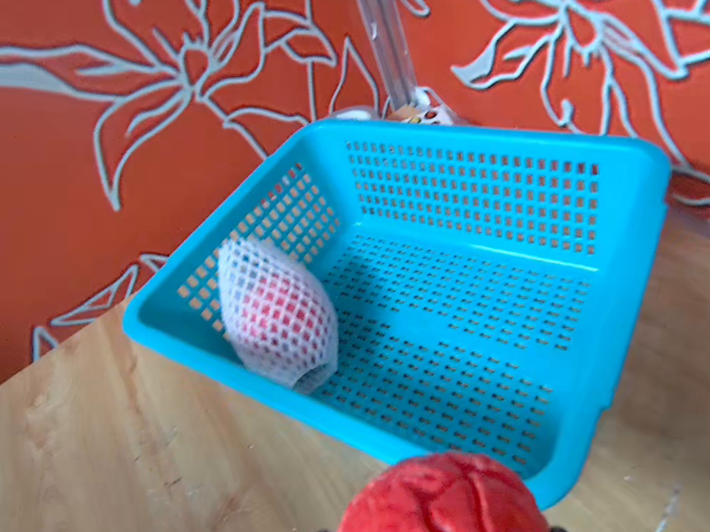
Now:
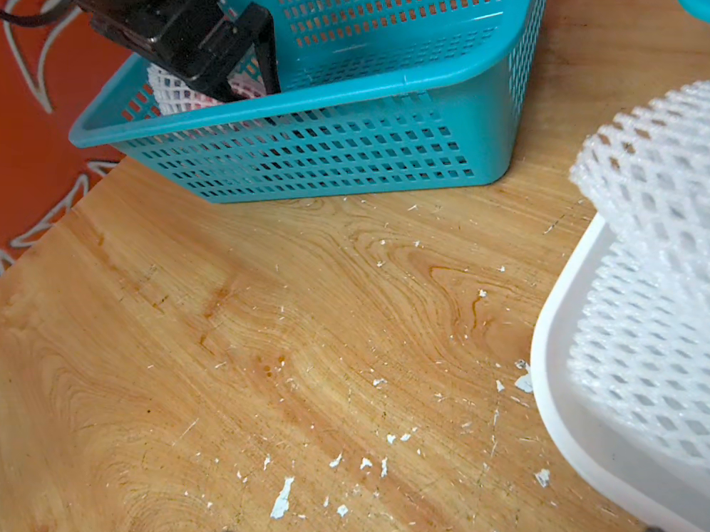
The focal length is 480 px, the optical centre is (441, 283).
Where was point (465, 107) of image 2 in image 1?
hidden
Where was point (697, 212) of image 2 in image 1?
out of view
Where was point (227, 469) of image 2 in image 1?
out of view
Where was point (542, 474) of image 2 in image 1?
out of view
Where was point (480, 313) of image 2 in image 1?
out of view
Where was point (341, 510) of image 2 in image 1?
out of view
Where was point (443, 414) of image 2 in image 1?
out of view
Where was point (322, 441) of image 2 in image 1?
out of view
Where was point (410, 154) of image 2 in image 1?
hidden
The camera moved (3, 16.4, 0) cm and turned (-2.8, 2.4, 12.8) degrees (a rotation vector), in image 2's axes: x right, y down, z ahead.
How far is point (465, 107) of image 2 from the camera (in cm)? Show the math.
In image 1: hidden, so can't triangulate
Depth ≈ 25.2 cm
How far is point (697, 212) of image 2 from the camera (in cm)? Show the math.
In image 1: out of view, so can't triangulate
Depth ≈ 14.3 cm
